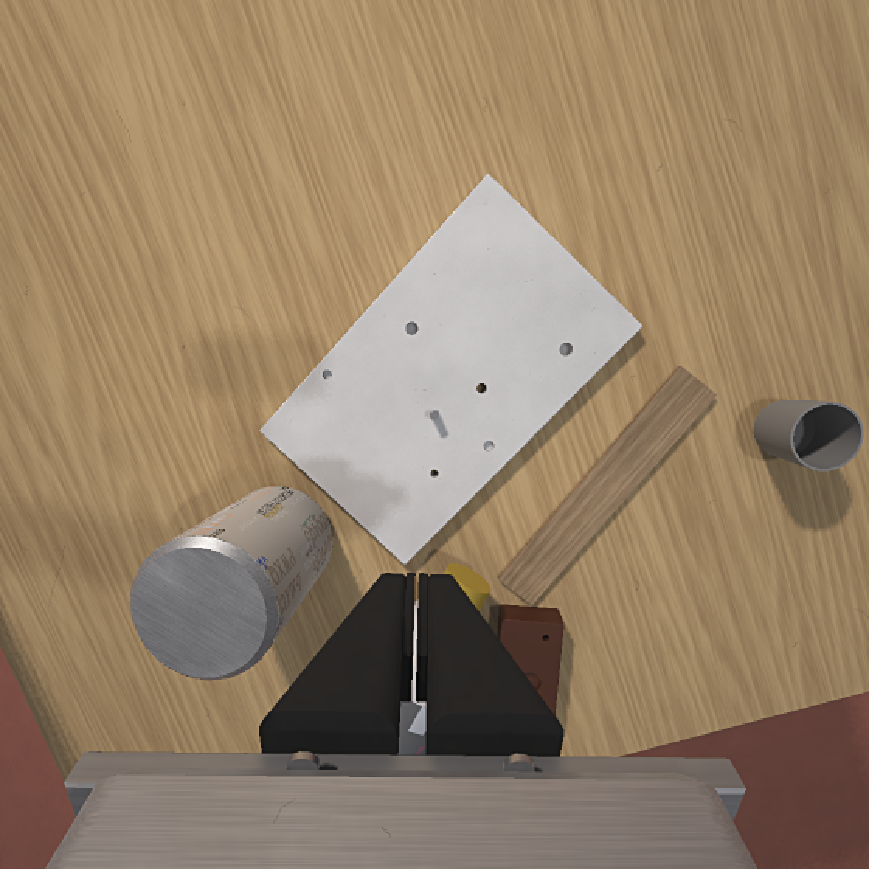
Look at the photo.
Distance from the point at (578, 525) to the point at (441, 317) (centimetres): 16.2
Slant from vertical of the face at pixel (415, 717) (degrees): 81
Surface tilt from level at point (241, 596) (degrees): 0
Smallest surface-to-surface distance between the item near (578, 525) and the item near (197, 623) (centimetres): 11.5
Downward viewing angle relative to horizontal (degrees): 82
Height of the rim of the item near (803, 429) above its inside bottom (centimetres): 3.5
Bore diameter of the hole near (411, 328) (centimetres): 0.8
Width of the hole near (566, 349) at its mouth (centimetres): 0.8
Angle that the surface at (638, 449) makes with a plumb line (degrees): 90
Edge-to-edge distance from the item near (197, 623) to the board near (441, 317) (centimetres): 1.1
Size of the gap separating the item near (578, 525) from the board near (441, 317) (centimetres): 3.6
